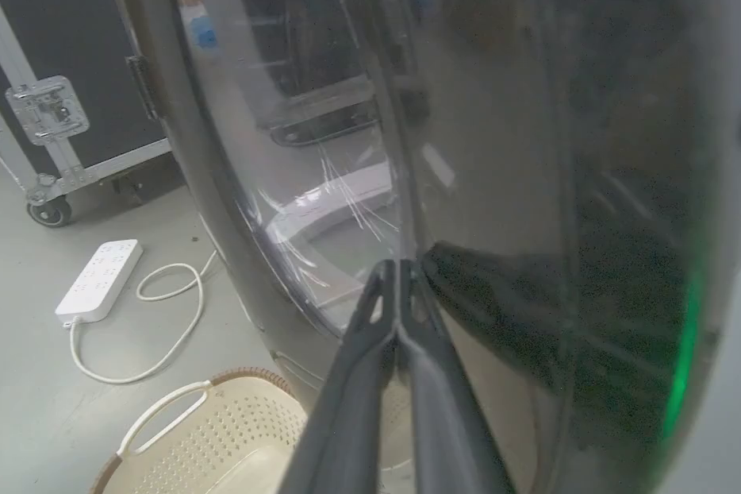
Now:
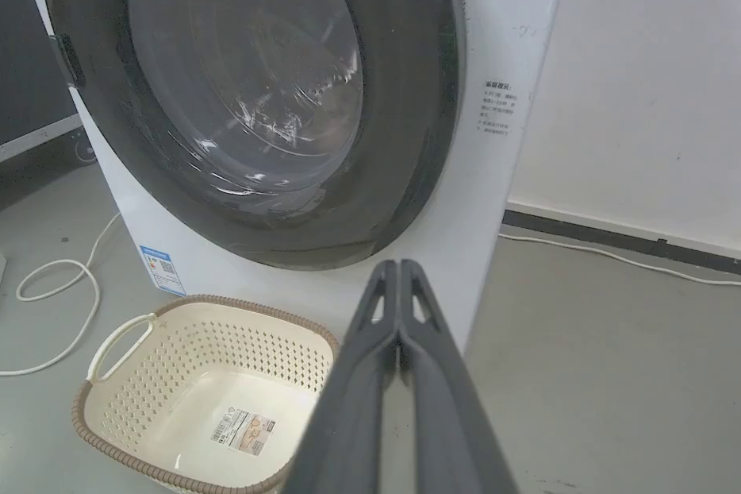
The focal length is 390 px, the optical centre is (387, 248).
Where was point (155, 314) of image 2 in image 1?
[212, 383]
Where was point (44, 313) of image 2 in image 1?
[151, 317]
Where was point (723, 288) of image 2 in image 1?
out of view
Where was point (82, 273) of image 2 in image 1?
[194, 282]
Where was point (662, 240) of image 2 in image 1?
out of view
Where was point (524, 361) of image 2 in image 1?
out of view
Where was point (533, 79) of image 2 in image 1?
out of view
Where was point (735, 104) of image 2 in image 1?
out of view
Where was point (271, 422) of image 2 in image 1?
out of view
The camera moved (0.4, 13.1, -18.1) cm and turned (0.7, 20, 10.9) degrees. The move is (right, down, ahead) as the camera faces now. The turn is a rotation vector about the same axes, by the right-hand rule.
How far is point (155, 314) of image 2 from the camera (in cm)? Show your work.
In image 1: (212, 383)
Lens distortion: small
Corrected for the turn = (212, 383) rotated by (-0.7, -20, -10.9) degrees = (49, 477)
Parallax in y = 477 − 314 = 163 px
Pixels from centre = 477 − 248 = 229 px
Depth = (focal length × move down − pixels from centre × move ahead) ÷ parallax = (390 × 13.1 − 229 × (-18.1)) ÷ 163 = (5109 − (-4144.9)) ÷ 163 = 9253.9 ÷ 163 = 56.8 cm
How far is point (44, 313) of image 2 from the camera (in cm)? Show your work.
In image 1: (151, 317)
Lens distortion: too large to triangulate
Depth by eye ≈ 76.1 cm
